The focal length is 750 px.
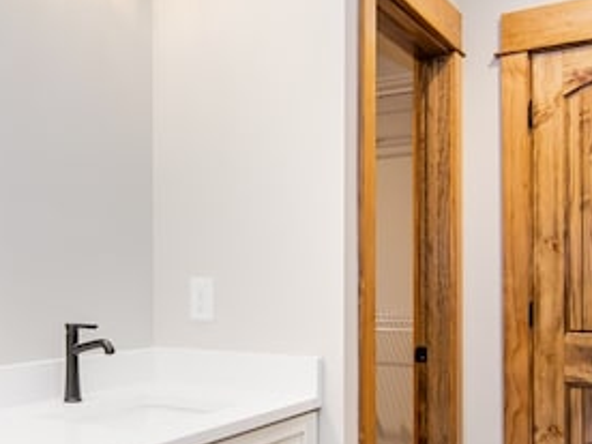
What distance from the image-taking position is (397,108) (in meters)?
3.83

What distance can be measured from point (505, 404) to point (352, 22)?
5.18ft

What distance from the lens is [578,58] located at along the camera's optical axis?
2958mm

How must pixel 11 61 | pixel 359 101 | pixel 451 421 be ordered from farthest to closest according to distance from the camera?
1. pixel 451 421
2. pixel 359 101
3. pixel 11 61

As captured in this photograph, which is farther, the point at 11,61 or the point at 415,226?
the point at 415,226

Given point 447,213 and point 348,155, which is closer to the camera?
point 348,155

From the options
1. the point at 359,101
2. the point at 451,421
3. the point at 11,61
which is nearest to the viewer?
the point at 11,61

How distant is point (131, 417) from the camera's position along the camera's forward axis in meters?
1.86

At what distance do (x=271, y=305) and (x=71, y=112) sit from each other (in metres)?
0.76

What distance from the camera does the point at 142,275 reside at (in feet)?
7.38

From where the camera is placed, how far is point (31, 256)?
184 centimetres

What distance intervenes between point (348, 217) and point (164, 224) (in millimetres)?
587

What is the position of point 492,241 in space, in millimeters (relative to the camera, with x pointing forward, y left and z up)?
(3017, -714, -83)

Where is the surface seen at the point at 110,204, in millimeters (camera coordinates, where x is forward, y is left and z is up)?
(2131, 536, 52)

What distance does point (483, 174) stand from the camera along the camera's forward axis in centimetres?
306

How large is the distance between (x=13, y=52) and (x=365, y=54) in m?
0.94

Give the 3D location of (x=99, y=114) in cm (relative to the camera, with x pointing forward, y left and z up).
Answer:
(211, 56, 31)

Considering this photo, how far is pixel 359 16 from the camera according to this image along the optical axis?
2.16 meters

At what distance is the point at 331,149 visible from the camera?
207cm

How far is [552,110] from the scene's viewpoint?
298 centimetres

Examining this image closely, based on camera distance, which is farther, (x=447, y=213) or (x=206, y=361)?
(x=447, y=213)

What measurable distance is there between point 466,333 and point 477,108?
856 mm

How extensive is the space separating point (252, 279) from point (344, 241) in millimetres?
289
